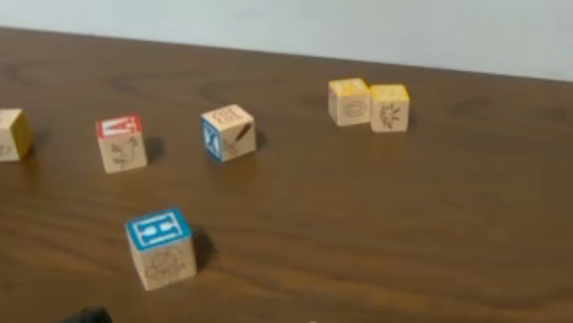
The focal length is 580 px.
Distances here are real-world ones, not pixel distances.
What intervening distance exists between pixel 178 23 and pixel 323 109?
217 mm

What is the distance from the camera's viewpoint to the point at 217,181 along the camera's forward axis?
436 mm

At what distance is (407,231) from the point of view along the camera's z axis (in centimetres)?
37.7

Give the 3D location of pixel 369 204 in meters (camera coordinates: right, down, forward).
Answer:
(0.060, 0.031, 0.403)

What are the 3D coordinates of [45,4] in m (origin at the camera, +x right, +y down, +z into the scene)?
(-0.260, -0.174, 0.683)

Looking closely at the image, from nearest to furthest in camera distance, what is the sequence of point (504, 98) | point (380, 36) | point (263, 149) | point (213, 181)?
point (213, 181)
point (263, 149)
point (504, 98)
point (380, 36)

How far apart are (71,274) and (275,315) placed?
12.5 centimetres

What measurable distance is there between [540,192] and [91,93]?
1.329 ft

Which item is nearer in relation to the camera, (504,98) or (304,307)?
(304,307)

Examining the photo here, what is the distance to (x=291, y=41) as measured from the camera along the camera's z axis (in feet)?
2.019

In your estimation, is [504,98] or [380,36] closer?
[504,98]

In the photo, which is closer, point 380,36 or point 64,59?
point 380,36

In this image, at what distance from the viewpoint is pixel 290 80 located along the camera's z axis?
576 mm

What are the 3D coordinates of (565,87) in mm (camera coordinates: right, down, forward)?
(283, -75, 545)

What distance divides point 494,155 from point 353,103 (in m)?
0.123

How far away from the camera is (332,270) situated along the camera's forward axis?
13.84 inches

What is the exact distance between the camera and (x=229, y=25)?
628 millimetres

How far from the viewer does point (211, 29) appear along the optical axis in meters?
0.637

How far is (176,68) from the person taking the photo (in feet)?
1.987

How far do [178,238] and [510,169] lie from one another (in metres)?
0.254

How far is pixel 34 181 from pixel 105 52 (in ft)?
0.779

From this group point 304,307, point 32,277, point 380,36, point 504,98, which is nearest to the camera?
point 304,307

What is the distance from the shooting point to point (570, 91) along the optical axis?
0.541 m
